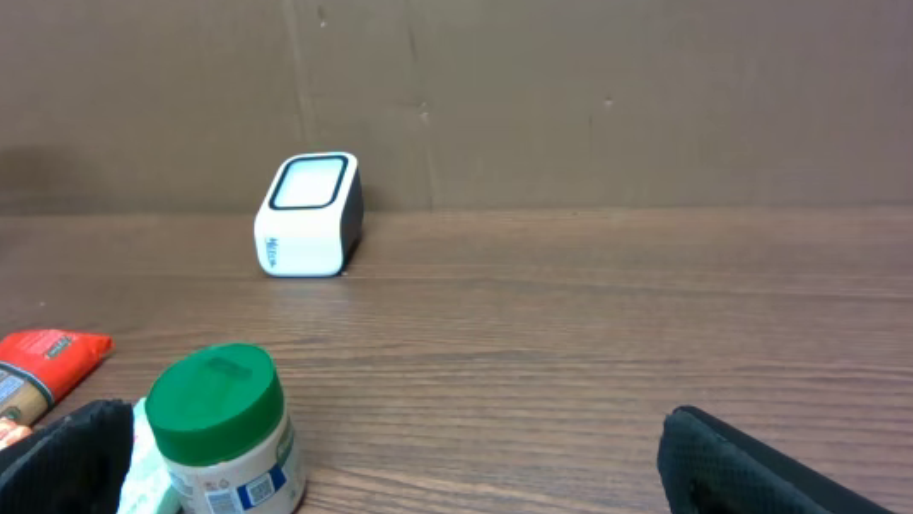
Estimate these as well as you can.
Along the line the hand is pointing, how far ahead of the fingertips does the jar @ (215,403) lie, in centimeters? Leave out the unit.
13.5
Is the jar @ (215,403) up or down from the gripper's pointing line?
down
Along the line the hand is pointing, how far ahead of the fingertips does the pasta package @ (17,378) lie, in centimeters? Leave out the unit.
24.1
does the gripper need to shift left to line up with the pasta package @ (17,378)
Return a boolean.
true
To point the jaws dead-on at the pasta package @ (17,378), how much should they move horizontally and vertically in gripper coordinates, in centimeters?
left 27.6; down 19.1
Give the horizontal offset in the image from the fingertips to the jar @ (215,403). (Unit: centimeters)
left 8.9
